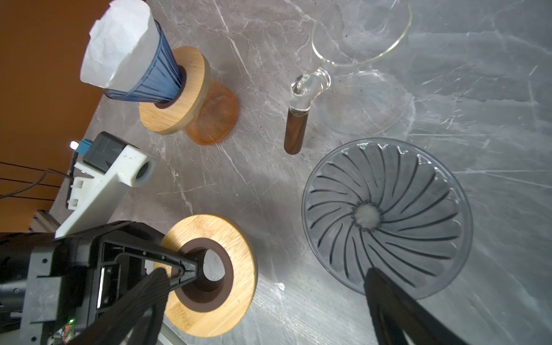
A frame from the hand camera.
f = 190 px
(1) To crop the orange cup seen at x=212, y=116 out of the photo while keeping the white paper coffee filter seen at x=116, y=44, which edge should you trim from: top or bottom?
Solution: Bottom
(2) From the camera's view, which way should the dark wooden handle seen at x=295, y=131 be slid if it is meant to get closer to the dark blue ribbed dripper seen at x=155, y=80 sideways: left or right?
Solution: Left
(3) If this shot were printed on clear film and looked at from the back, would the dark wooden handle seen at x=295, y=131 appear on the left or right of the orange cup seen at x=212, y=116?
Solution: Left
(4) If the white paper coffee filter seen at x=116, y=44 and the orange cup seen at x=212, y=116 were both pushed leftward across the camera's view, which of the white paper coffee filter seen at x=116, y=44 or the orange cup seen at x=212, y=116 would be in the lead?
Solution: The white paper coffee filter
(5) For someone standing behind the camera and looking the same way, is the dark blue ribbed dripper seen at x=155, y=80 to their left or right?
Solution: Left
